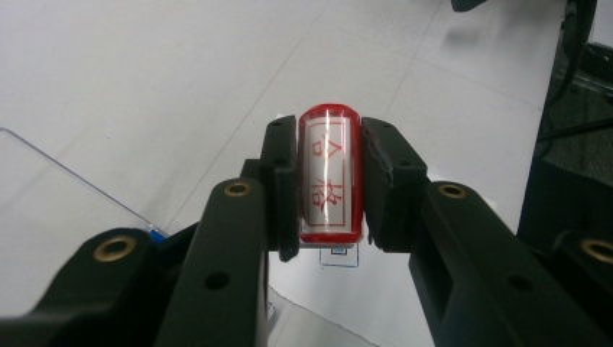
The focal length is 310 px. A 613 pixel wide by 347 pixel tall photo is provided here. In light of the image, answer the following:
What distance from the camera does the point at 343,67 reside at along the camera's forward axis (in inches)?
10.03

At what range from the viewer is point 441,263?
0.242ft

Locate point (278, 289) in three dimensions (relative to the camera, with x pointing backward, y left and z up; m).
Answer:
(-0.183, 0.017, -0.068)

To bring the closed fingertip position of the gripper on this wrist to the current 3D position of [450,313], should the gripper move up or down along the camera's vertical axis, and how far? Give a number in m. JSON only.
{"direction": "down", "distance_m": 0.033}

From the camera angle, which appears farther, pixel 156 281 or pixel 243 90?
pixel 243 90

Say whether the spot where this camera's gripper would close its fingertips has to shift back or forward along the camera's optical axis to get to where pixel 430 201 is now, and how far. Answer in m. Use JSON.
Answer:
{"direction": "back", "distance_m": 0.032}

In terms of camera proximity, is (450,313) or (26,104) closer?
(450,313)

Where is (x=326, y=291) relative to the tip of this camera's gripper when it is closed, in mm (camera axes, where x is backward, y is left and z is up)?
(-75, -7, -73)

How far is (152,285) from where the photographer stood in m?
0.063

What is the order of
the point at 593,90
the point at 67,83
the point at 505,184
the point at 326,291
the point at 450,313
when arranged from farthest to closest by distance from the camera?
the point at 593,90, the point at 67,83, the point at 505,184, the point at 326,291, the point at 450,313

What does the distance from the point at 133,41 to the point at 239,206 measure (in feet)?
0.838

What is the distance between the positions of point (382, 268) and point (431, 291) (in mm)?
119

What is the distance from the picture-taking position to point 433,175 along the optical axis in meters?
0.217

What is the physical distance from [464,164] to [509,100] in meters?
0.076

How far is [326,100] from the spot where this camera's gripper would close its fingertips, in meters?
0.143

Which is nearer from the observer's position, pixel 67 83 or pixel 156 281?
pixel 156 281

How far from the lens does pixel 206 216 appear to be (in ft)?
0.228

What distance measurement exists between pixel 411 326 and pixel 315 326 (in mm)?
54

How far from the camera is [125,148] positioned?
0.219 metres

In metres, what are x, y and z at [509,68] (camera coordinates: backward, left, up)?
(-0.262, -0.171, 0.089)

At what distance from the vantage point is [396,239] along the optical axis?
0.296ft

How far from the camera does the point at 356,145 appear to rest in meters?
0.108

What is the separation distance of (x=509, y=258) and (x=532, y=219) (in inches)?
12.74

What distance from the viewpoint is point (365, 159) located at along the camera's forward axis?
10.7 centimetres

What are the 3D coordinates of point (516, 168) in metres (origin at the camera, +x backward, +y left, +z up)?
(-0.222, -0.149, 0.004)

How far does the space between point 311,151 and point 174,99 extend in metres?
0.173

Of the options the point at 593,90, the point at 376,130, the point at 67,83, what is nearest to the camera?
the point at 376,130
